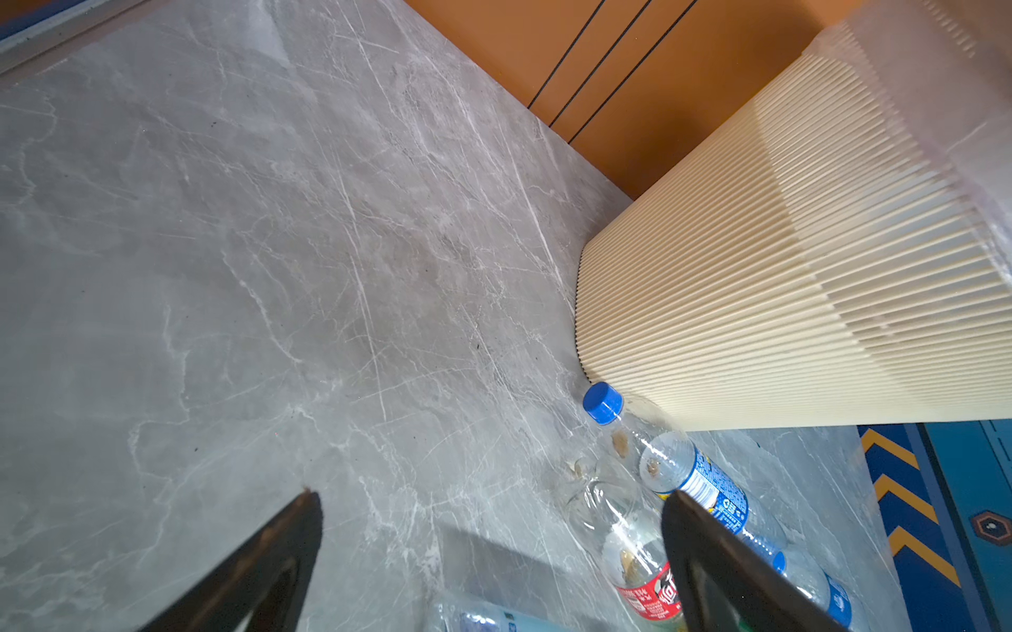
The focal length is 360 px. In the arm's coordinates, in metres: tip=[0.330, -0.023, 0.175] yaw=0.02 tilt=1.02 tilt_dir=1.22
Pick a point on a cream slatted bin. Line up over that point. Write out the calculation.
Cream slatted bin: at (794, 274)
Where the gripper would land: (354, 504)
Offset right in the picture ≈ 0.189 m
Offset up in the picture ≈ 0.111 m
Picture right, in the arm's axes = (cos(yaw), sin(yaw)) = (cos(0.02), sin(0.02)) = (1.000, 0.020)
Picture up, in the arm's axes = (-sin(yaw), cos(yaw)) = (-0.020, 1.000)
Move = offset right * picture right + offset up * picture up = 0.189 * (1.000, 0.020) + 0.111 * (-0.020, 1.000) = (0.187, 0.115) m
Target = tip + move = (0.330, -0.023) + (0.187, 0.115) = (0.517, 0.092) m
Length of the move = sqrt(0.187^2 + 0.115^2) = 0.220 m
Lined up before the move (within 0.02 m)? 0.220 >= 0.02, so no
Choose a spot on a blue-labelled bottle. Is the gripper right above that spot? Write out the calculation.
Blue-labelled bottle: at (707, 487)
Where the gripper would land: (354, 504)
Offset right in the picture ≈ 0.280 m
Offset up in the picture ≈ 0.007 m
Picture right, in the arm's axes = (cos(yaw), sin(yaw)) = (cos(0.02), sin(0.02)) = (1.000, 0.020)
Picture up, in the arm's axes = (-sin(yaw), cos(yaw)) = (-0.020, 1.000)
Move = offset right * picture right + offset up * picture up = 0.280 * (1.000, 0.020) + 0.007 * (-0.020, 1.000) = (0.280, 0.013) m
Target = tip + move = (0.330, -0.023) + (0.280, 0.013) = (0.610, -0.010) m
Length of the move = sqrt(0.280^2 + 0.013^2) = 0.280 m
Lined up (within 0.02 m)? 0.280 >= 0.02, so no
